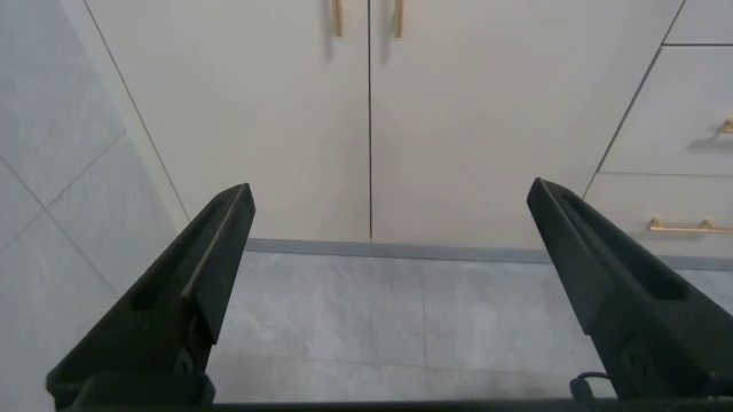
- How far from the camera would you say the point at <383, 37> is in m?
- 0.540 m
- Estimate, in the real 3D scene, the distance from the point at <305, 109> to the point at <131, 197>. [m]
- 0.370 m
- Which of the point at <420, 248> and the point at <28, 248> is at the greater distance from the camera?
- the point at <420, 248>
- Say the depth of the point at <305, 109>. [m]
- 0.630 m
